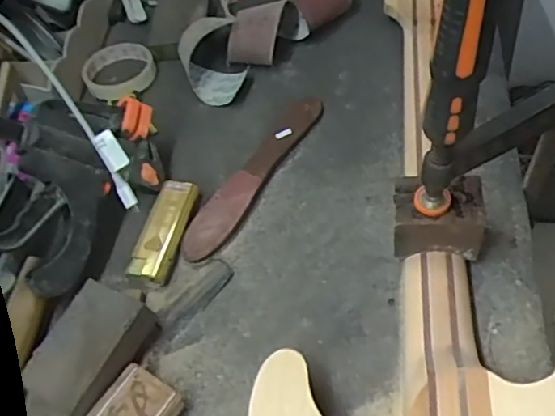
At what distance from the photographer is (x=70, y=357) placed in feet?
1.494

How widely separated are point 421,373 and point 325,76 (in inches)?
14.76

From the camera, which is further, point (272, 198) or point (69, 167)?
point (272, 198)

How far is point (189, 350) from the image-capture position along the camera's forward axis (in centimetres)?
48.2

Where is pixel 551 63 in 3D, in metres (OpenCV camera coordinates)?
(0.583, -0.307, 1.211)

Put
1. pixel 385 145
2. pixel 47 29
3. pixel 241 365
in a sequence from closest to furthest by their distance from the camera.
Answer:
pixel 241 365 → pixel 385 145 → pixel 47 29

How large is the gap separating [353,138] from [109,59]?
316 millimetres

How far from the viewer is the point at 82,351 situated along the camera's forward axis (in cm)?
45.4

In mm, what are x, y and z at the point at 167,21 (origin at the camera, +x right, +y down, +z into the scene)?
(-136, -232, 707)

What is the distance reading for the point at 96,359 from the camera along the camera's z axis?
0.445 meters

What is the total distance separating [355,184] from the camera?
22.28 inches

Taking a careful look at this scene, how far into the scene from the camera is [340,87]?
0.648 metres

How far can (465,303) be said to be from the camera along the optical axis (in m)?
0.460

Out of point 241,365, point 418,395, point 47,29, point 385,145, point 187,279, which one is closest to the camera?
point 418,395

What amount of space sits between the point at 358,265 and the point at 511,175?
0.177 m

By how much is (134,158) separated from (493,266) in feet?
1.159

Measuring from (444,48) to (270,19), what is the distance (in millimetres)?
373

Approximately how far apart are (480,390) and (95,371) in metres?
0.286

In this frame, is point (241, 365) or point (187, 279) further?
point (187, 279)

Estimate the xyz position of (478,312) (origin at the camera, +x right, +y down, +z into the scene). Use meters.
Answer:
(0.168, 0.087, 0.474)

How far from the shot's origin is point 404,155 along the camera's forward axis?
575mm

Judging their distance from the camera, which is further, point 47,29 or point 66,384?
point 47,29

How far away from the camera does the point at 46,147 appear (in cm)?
49.2
